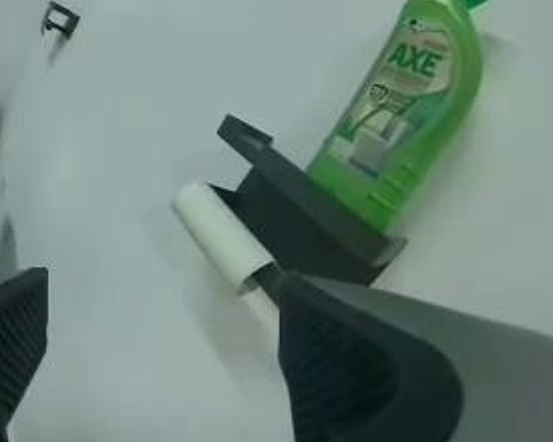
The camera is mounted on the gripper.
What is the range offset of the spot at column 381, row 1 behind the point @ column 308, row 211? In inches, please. Around 2.7 inches, I think.
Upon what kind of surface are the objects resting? A plain, smooth white surface
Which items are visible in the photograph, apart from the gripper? A green bottle, a white cylinder, a black angular object and a small black piece
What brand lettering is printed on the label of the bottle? AXE
